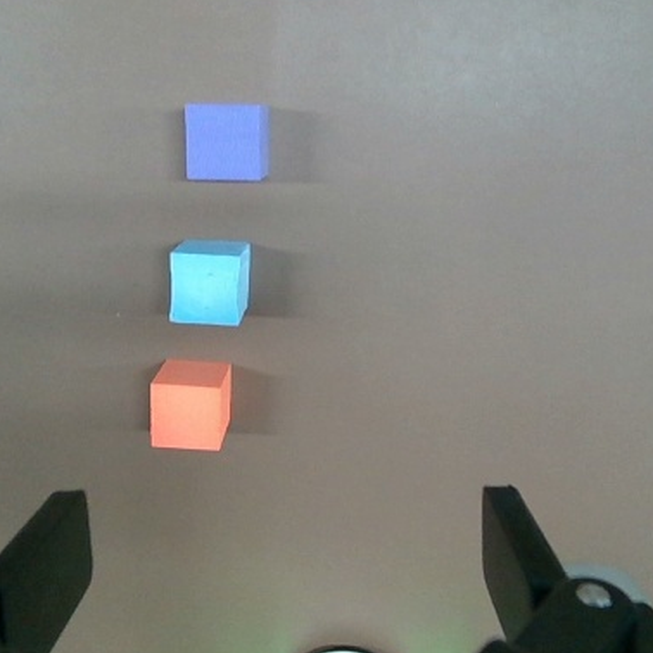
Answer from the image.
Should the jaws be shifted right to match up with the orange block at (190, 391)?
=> No.
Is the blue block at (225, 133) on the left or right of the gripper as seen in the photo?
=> Left.
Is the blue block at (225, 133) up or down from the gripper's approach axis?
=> Up.
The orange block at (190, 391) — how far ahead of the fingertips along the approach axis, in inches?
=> 16.2 inches.
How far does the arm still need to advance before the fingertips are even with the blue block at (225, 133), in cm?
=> 37.8 centimetres.
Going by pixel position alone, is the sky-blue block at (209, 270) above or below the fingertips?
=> Above.
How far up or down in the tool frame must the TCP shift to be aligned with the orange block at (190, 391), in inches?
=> Down 4.2 inches.
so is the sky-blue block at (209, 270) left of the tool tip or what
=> Yes.
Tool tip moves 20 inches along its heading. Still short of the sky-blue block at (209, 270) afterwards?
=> No.
